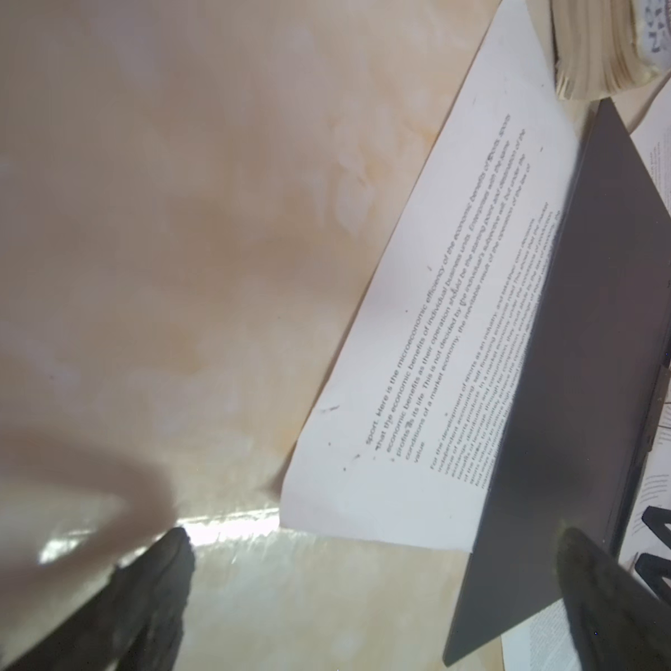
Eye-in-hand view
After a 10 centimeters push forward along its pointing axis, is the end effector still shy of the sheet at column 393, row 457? nope
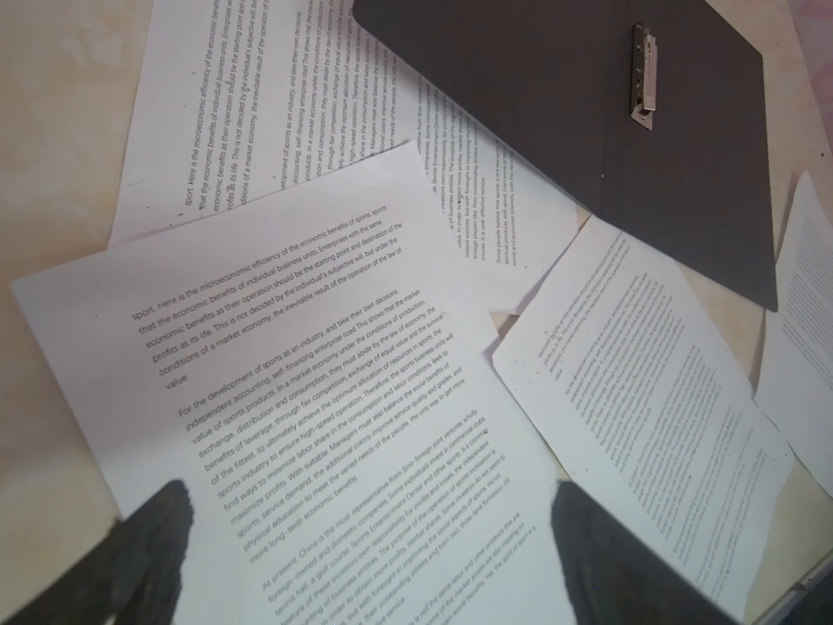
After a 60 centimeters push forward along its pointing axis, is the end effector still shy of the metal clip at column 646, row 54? nope
